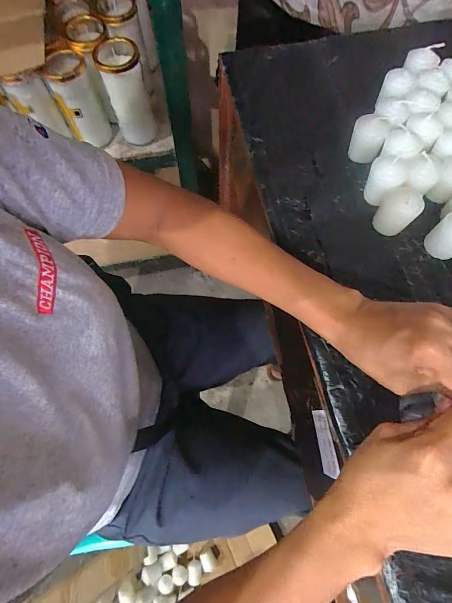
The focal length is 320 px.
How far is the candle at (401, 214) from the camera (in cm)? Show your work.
Edge pixels: (376, 231), (417, 191)
Physical size ≈ 6.1 cm
Size in the image = √((417 − 376)² + (231 − 191)²) = 57 px
Depth = focal length × physical size / size in the image = 320 × 6.1 / 57 = 34.2 cm
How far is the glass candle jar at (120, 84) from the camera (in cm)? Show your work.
Edge pixels: (111, 38), (146, 145)
Physical size ≈ 19.6 cm
Size in the image = √((146 − 111)² + (145 − 38)²) = 113 px
Depth = focal length × physical size / size in the image = 320 × 19.6 / 113 = 55.5 cm
